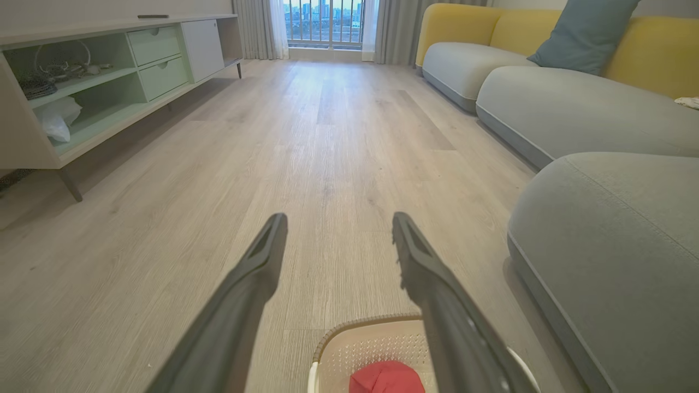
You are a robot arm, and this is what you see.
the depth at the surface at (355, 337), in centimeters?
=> 43.3 cm
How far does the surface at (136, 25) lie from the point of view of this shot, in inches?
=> 39.4 in
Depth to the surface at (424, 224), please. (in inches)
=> 33.9 in
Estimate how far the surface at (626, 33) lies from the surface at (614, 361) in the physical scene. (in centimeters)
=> 174.7 cm
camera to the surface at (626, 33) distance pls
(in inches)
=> 50.7 in
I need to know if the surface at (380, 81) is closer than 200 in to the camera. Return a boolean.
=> True
